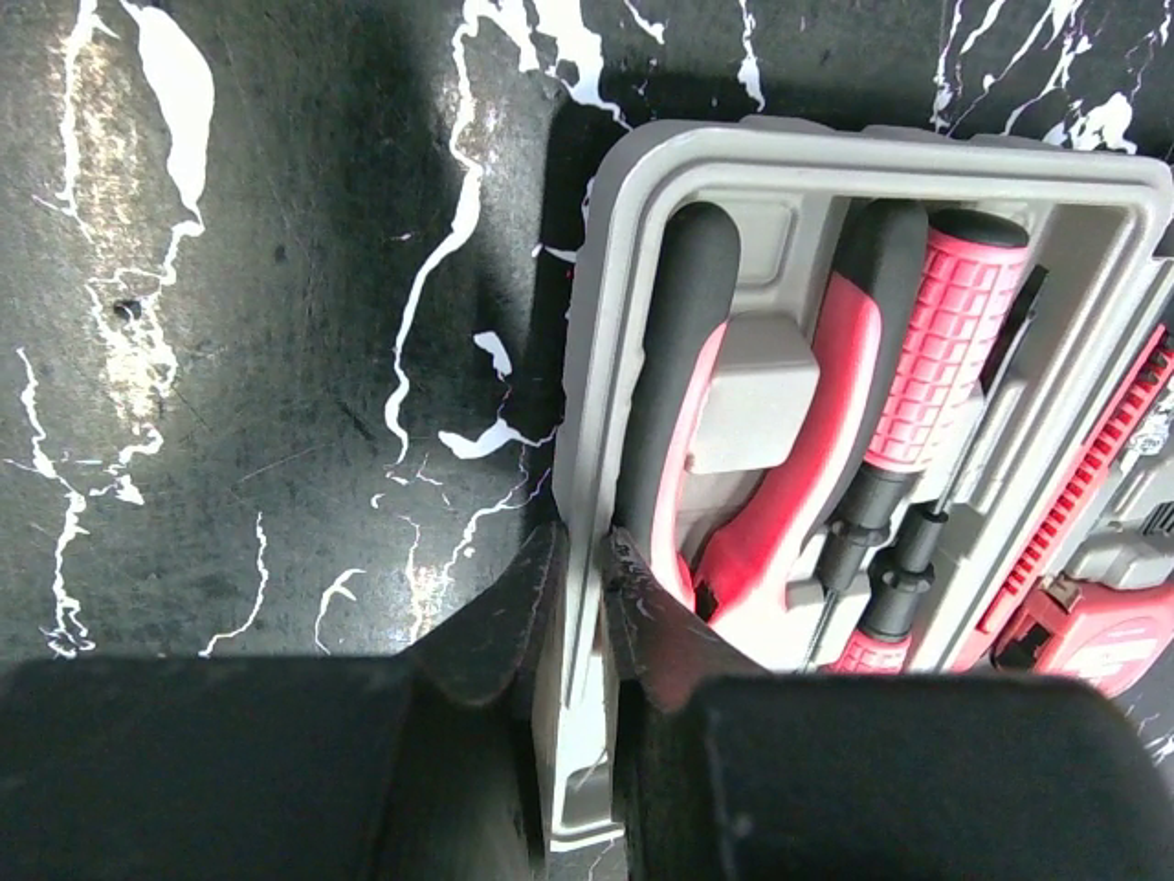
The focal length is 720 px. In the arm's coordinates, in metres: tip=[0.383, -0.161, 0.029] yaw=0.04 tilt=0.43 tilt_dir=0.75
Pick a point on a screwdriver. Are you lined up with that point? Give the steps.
Screwdriver: at (976, 248)
Going straight down, the gripper lands at: (580, 539)
Error right in the image ~ 0.076 m
Error up in the image ~ 0.056 m
Image right, in the arm's axes = (cos(yaw), sin(yaw)) = (cos(0.04), sin(0.04)) = (0.999, 0.040)
Image up, in the arm's axes = (-sin(yaw), cos(yaw)) = (-0.040, 0.999)
Move = error right * image right + error up * image up = 0.076 * (0.999, 0.040) + 0.056 * (-0.040, 0.999) = (0.074, 0.059) m
Target = tip + move = (0.383, -0.161) + (0.074, 0.059) = (0.457, -0.102) m
Length of the move = sqrt(0.074**2 + 0.059**2) = 0.095 m
Lined up (within 0.02 m)? 0.095 >= 0.02, so no
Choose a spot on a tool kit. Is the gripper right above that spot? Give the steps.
Tool kit: at (870, 366)
Going straight down, the gripper lands at: (580, 539)
Error right in the image ~ 0.057 m
Error up in the image ~ 0.035 m
Image right, in the arm's axes = (cos(yaw), sin(yaw)) = (cos(0.04), sin(0.04)) = (0.999, 0.040)
Image up, in the arm's axes = (-sin(yaw), cos(yaw)) = (-0.040, 0.999)
Move = error right * image right + error up * image up = 0.057 * (0.999, 0.040) + 0.035 * (-0.040, 0.999) = (0.056, 0.037) m
Target = tip + move = (0.383, -0.161) + (0.056, 0.037) = (0.439, -0.124) m
Length of the move = sqrt(0.056**2 + 0.037**2) = 0.067 m
Lined up (within 0.02 m)? 0.067 >= 0.02, so no
